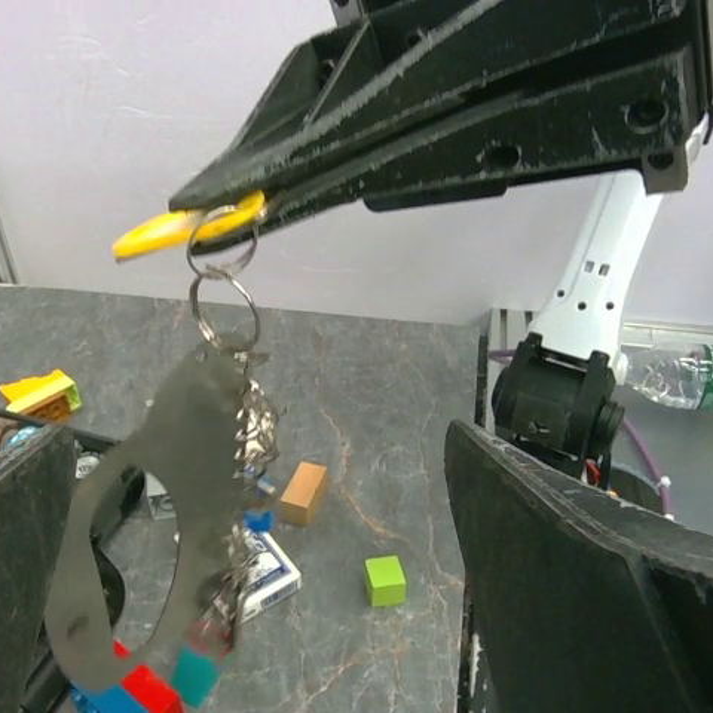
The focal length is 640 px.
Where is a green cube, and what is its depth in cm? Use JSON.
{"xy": [383, 572], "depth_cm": 47.2}
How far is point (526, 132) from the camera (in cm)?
15.5
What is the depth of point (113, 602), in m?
0.476
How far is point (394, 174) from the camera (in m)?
0.159
